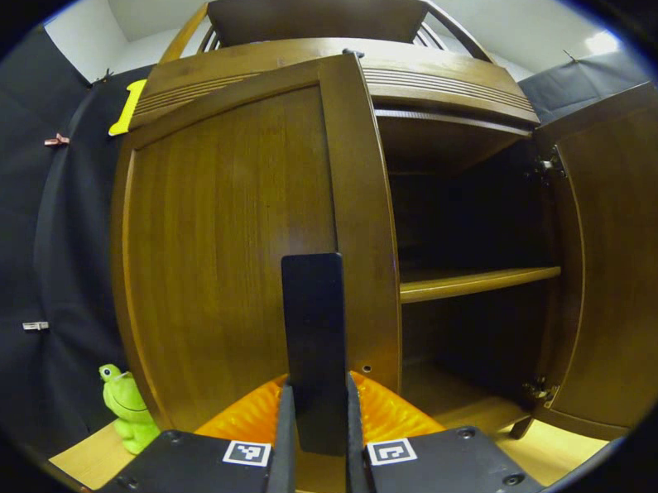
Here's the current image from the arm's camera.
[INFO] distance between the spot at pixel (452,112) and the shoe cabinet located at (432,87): 46 millimetres
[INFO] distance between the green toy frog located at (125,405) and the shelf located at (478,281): 581 millimetres
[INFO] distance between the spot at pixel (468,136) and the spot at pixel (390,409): 383 millimetres
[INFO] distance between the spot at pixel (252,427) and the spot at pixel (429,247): 616 millimetres
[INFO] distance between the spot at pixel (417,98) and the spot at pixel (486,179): 255 millimetres
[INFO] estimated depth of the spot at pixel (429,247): 625 millimetres
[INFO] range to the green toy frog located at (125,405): 268 millimetres
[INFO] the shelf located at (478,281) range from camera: 267 millimetres
